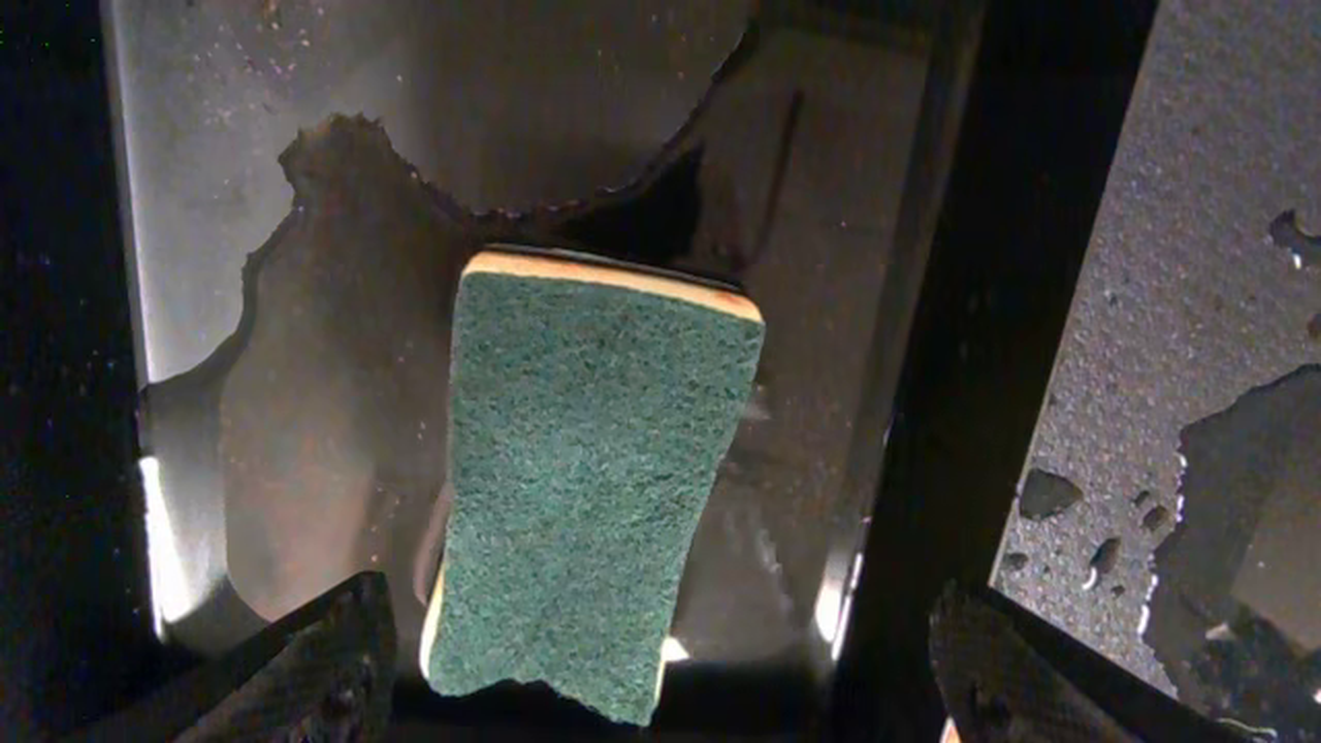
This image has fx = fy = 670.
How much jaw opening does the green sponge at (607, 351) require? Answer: 49 millimeters, roughly.
